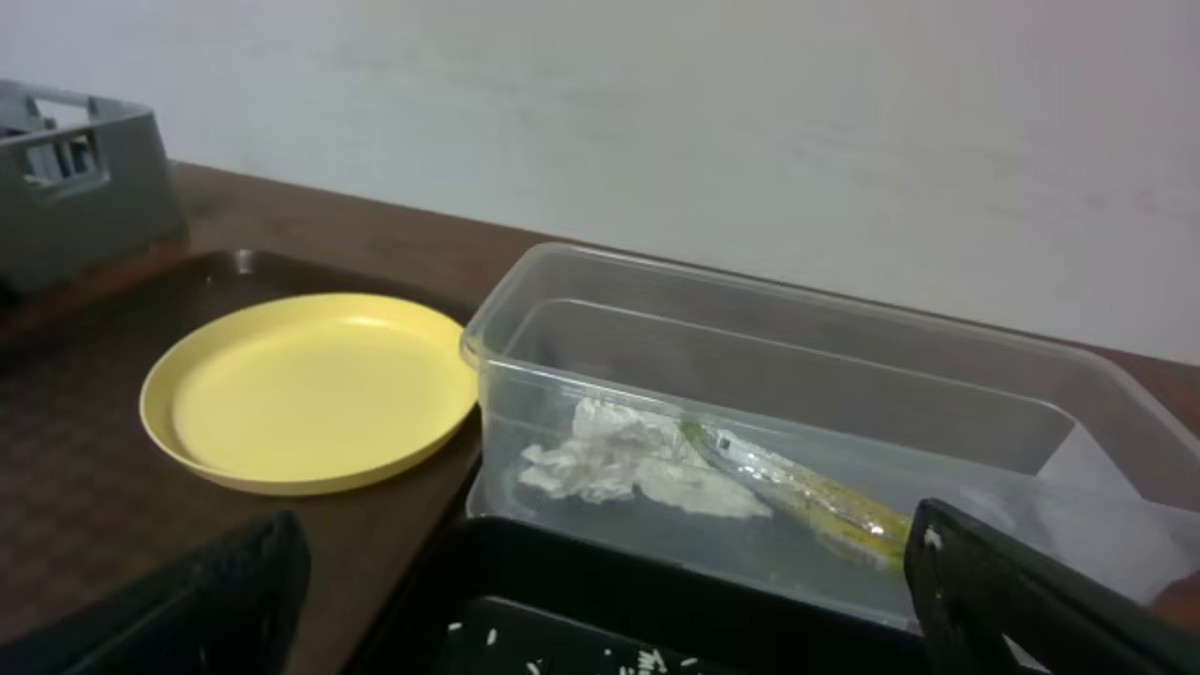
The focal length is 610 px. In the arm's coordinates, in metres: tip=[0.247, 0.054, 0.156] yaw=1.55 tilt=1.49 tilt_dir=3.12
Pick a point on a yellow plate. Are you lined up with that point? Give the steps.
Yellow plate: pixel (308, 390)
Where the gripper would land, going straight down: below the picture
Offset right in the picture ≈ -0.162 m
Offset up in the picture ≈ 0.235 m
Picture right, in the arm's axes = (cos(yaw), sin(yaw)) = (cos(1.55), sin(1.55)) = (0.021, 1.000)
Picture up, in the arm's axes = (-sin(yaw), cos(yaw)) = (-1.000, 0.021)
Move = offset right × picture right + offset up × picture up = -0.162 × (0.021, 1.000) + 0.235 × (-1.000, 0.021) = (-0.238, -0.157) m
Goal = tip + move = (0.247, 0.054) + (-0.238, -0.157) = (0.009, -0.103) m
Length of the move = √((-0.238)² + (-0.157)²) = 0.285 m
Lined up (within 0.02 m)? 0.285 ≥ 0.02, so no
